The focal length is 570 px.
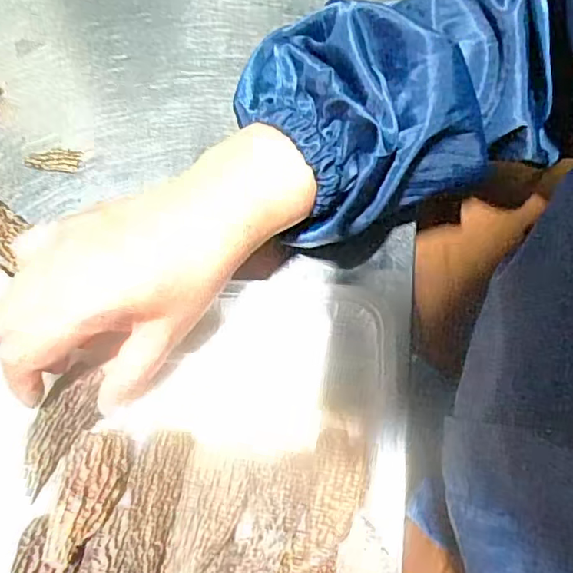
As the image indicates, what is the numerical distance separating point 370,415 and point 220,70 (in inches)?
10.65

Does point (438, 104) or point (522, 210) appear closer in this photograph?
point (438, 104)

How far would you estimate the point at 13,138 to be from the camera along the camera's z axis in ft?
1.302

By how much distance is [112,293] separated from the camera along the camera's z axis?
0.900 feet

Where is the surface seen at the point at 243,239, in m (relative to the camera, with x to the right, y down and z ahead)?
(-0.022, -0.024, 0.287)

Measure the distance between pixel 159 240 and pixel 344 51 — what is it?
0.427 feet

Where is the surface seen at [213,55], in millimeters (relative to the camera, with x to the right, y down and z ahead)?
(-55, -172, 425)

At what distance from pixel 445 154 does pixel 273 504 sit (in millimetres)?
199

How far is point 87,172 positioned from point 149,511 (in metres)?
0.230

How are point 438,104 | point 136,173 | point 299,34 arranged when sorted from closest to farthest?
point 438,104, point 299,34, point 136,173

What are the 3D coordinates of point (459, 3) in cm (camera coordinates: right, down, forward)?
(8.5, -13.9, 27.8)

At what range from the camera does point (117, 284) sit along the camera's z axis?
10.89 inches

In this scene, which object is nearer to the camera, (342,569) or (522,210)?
(342,569)

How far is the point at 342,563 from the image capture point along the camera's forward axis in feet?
0.923

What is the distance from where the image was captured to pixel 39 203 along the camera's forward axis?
0.383m

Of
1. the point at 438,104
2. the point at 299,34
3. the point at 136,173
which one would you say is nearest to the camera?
the point at 438,104

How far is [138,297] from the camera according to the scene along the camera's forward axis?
0.901 ft

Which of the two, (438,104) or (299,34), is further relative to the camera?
(299,34)

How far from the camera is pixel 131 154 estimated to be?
0.399m

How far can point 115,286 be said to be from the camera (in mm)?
276

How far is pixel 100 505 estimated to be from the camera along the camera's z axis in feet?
0.946

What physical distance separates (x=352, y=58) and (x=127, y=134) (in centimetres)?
19.5

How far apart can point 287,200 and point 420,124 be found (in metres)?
0.074
